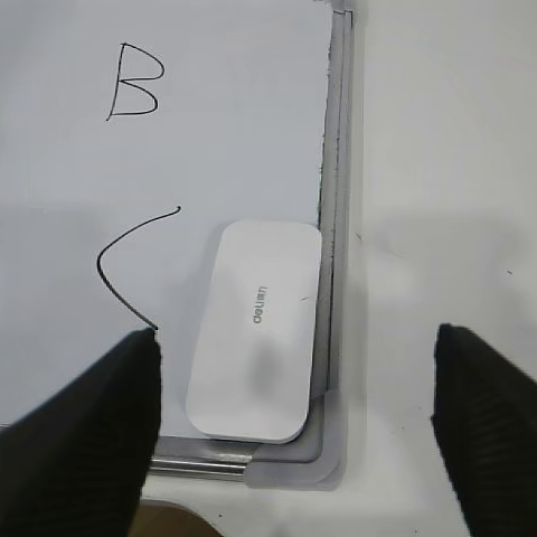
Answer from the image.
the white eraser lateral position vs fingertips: left: 1.7 cm
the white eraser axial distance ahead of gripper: 14.2 cm
